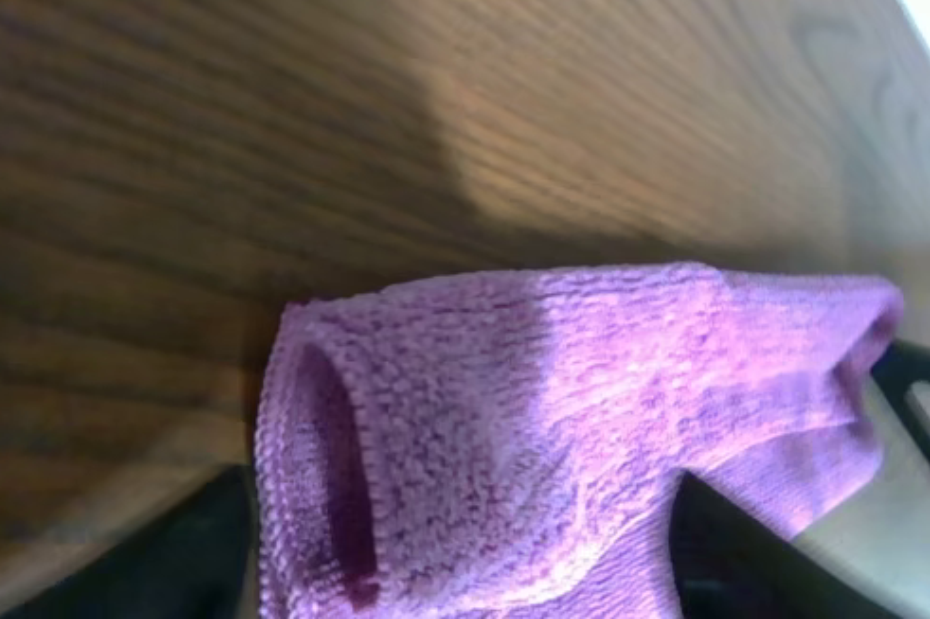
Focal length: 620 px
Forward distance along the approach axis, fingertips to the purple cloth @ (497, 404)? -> Approximately 0.023 meters.
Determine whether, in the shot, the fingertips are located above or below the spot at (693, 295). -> Below.
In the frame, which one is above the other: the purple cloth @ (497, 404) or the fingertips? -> The purple cloth @ (497, 404).
